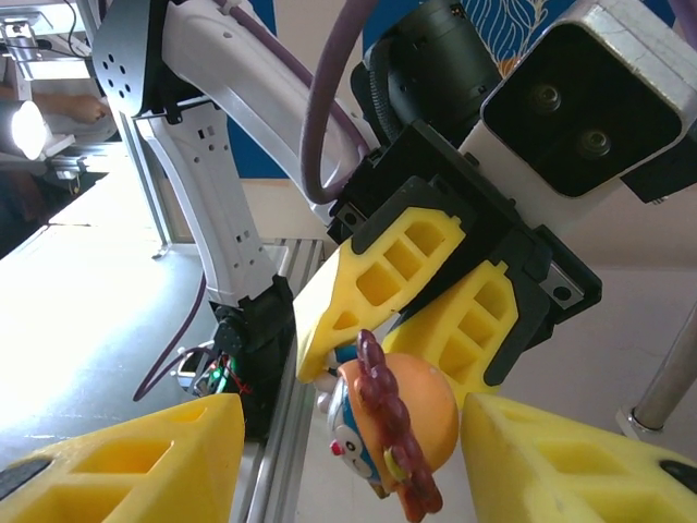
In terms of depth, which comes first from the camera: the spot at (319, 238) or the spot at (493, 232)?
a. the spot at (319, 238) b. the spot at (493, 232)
b
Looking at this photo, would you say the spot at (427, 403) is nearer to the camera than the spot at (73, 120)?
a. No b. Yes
b
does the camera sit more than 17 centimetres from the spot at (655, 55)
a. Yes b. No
b
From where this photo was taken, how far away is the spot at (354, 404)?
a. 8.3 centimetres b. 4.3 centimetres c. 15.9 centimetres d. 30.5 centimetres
a
